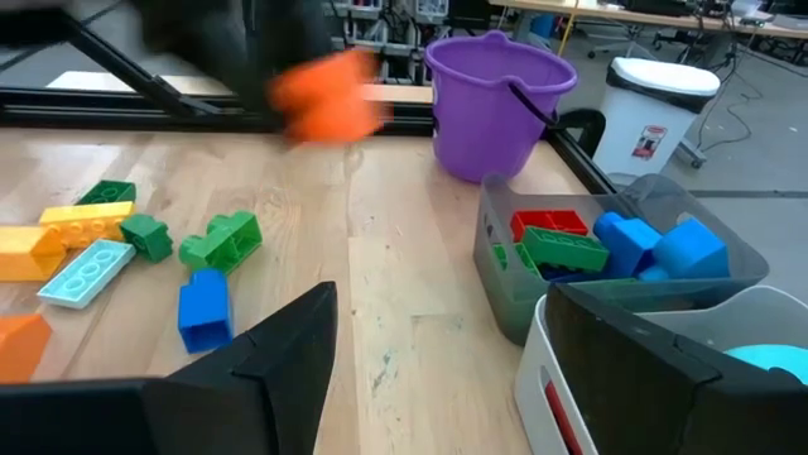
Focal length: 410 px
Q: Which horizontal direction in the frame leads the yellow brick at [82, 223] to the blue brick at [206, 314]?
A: right
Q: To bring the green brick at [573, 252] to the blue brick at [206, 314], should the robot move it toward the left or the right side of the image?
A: left
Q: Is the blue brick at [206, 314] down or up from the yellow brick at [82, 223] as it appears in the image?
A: down
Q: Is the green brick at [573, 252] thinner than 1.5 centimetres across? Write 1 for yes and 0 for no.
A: 0
